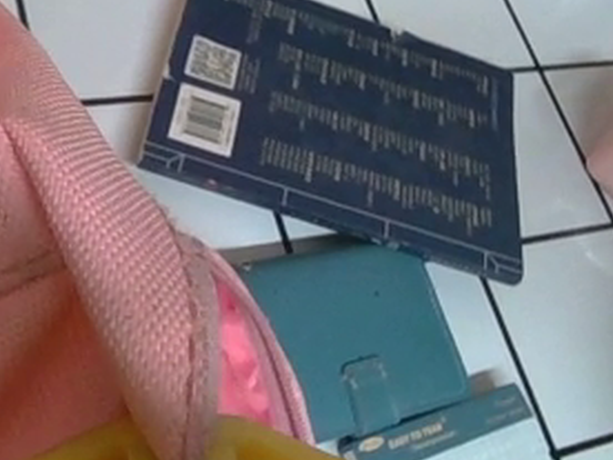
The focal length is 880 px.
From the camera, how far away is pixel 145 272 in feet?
0.292

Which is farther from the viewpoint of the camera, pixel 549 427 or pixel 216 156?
pixel 549 427

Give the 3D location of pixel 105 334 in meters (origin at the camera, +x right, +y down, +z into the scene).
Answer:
(-0.020, 0.010, 0.085)

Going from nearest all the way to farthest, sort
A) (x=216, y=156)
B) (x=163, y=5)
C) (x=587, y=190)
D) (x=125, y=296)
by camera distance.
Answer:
1. (x=125, y=296)
2. (x=216, y=156)
3. (x=163, y=5)
4. (x=587, y=190)

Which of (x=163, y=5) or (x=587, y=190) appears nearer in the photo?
(x=163, y=5)

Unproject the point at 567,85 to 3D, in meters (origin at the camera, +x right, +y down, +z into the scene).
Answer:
(0.152, -0.086, 0.542)

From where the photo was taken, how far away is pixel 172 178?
0.391 metres

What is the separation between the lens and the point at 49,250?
3.87 inches

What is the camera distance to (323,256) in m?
0.404

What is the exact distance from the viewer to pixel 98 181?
0.323 ft

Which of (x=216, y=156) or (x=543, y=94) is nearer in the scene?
(x=216, y=156)

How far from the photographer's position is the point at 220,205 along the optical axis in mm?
405

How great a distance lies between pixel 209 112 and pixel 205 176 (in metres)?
0.035

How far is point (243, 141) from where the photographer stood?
1.332 ft

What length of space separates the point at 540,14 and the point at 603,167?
0.366ft

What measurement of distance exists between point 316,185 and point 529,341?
0.434 feet

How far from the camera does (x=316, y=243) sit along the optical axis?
1.381ft

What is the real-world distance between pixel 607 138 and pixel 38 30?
314 mm

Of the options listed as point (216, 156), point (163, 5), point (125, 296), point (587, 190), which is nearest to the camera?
point (125, 296)

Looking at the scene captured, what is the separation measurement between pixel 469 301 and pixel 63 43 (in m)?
0.232

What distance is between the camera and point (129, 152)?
0.395m

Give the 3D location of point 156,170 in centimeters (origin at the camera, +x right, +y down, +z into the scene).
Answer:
(-6.7, -2.7, 38.8)

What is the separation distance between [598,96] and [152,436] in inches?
20.10
